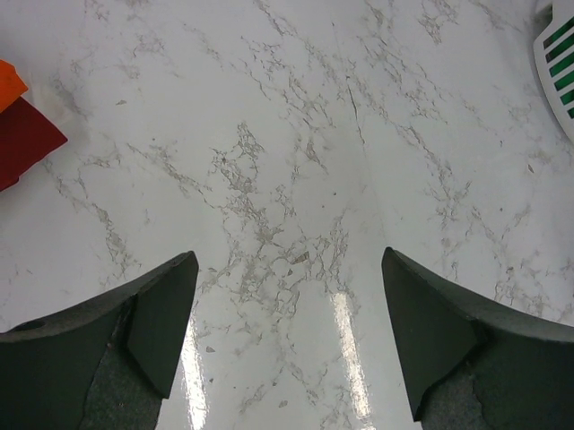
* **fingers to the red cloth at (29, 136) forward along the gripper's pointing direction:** 20.3 centimeters
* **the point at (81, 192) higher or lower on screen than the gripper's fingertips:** higher
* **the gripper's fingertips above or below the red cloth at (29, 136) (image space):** below
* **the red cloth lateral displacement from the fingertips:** left: 26.1 centimeters
